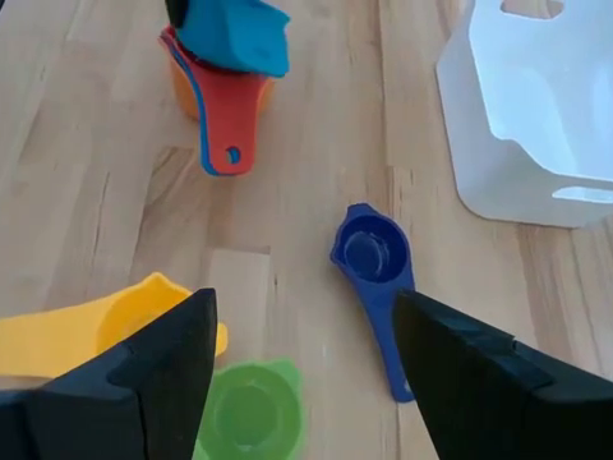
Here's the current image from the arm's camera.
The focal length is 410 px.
- right or left: where does the yellow measuring cup near [37, 344] have to go to get to the green cup near [253, 423]?
- right
- Judging by the image, which way, down or up, should the green cup near [253, 423] go to reach the yellow measuring cup near [37, 344]?
- up
